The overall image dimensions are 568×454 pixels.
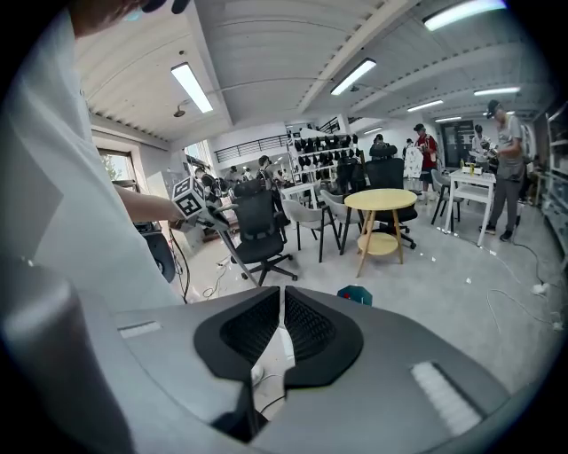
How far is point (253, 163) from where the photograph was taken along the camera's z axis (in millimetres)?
7940

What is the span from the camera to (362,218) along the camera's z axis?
1.253 m

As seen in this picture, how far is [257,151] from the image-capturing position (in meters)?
7.776

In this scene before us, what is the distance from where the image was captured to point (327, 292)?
108.2cm

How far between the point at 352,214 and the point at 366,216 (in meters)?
0.137

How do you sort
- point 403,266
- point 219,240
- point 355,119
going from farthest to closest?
point 355,119 > point 219,240 > point 403,266

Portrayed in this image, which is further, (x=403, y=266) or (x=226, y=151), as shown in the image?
(x=226, y=151)

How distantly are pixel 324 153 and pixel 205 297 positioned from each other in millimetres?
3727

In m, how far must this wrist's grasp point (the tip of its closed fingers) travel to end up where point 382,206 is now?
0.958

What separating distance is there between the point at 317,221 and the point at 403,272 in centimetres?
99.6

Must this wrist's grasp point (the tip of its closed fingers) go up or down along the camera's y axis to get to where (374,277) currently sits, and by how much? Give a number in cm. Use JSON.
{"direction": "down", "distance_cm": 46.0}

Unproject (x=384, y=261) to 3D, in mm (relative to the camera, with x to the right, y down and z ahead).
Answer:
(1038, 413, 1186)

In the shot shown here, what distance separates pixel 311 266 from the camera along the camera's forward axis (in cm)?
146.3

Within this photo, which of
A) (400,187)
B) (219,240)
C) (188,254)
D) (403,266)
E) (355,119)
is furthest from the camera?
(355,119)

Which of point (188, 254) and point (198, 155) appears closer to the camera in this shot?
point (188, 254)

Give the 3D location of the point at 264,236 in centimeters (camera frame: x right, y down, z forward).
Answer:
(-25.6, 17.7, 159.8)

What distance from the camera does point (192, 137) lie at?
2781 mm

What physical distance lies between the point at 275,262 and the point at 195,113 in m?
3.322

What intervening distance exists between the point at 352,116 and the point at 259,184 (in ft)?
14.217

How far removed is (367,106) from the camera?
9.962 ft

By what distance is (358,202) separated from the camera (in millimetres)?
982

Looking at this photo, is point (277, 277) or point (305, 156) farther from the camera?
point (305, 156)

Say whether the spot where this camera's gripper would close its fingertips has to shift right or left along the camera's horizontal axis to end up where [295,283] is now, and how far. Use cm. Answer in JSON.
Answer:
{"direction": "right", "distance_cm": 11.5}

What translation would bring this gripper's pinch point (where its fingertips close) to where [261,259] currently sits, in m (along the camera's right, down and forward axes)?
(-0.197, 0.269, 1.006)

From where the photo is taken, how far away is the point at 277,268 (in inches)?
53.57

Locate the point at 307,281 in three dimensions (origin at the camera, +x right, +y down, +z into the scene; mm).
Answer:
(221, 597, 1261)

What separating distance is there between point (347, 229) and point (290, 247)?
2.912 ft
